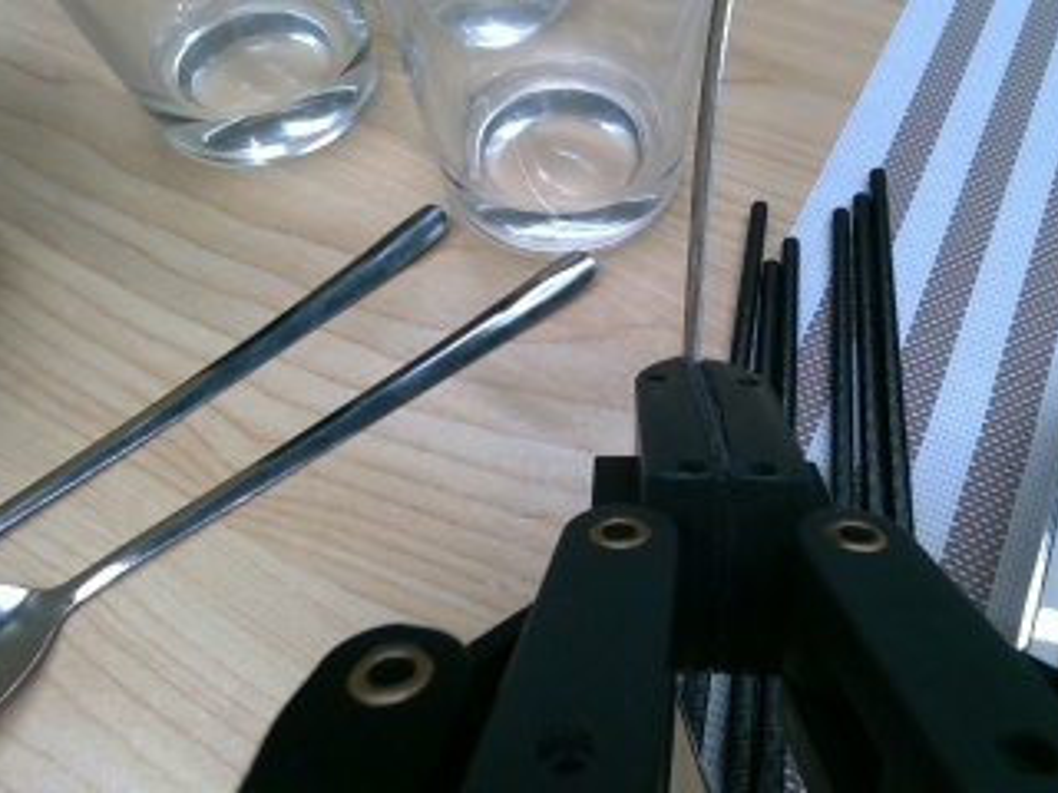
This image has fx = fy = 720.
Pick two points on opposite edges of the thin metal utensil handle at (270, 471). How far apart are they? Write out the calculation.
Real size ~ 13.3 cm
Edge pixels: (67, 605), (592, 261)
Size in the image = sqrt((592 - 67)**2 + (605 - 261)**2) = 628 px
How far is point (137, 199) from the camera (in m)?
0.189
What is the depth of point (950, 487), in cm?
15.9
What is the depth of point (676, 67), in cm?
14.4
